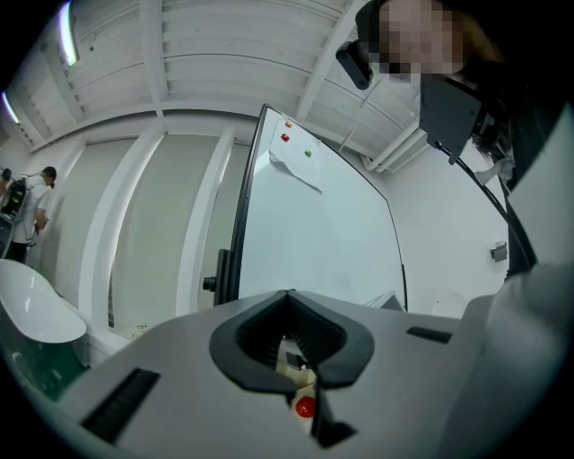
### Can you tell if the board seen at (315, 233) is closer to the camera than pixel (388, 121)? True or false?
true

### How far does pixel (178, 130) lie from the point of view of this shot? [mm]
approximately 1144 millimeters

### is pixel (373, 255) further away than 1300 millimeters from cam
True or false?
false

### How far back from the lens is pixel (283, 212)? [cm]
approximately 32.1 centimeters

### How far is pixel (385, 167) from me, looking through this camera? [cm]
approximately 160.6 centimeters

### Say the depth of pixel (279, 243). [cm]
approximately 28.9 centimeters

